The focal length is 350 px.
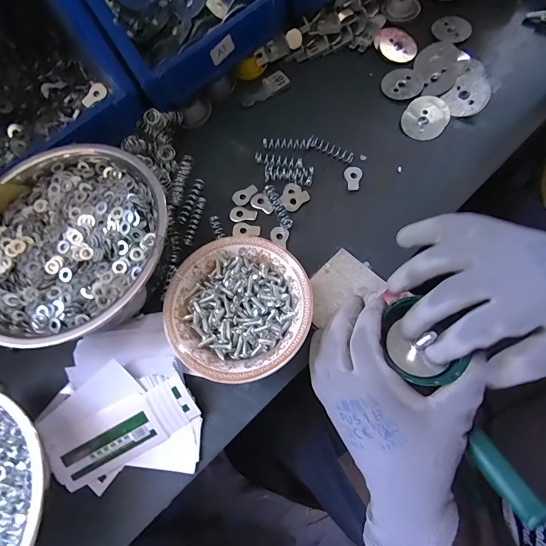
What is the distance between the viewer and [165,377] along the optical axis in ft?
0.981

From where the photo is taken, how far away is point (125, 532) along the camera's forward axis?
275 mm

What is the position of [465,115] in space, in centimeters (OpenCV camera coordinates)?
(21.2, -17.4, 38.3)

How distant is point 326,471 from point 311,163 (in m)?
0.333

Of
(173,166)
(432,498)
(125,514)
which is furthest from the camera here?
(173,166)

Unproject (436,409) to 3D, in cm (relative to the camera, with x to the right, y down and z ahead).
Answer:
(11.0, 9.2, 23.5)

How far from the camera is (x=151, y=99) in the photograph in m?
0.366

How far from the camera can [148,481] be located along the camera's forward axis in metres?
0.289

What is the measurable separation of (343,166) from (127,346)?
0.282 m

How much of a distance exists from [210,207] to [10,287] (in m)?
0.194

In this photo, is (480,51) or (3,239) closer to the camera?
(3,239)

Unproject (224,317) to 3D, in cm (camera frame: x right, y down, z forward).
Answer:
(-4.2, 3.8, 30.3)

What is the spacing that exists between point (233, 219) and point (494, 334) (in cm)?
25.3

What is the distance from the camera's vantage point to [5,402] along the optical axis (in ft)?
0.877

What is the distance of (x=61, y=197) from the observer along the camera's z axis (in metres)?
0.323

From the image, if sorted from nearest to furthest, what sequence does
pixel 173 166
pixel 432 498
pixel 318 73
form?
pixel 432 498 < pixel 173 166 < pixel 318 73

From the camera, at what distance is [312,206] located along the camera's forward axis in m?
0.367

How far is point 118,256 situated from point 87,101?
0.635 ft

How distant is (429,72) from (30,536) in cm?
56.2

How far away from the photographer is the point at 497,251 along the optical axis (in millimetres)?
224

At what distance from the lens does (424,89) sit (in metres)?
0.400

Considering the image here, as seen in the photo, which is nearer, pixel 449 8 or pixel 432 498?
pixel 432 498

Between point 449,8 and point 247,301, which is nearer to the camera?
point 247,301
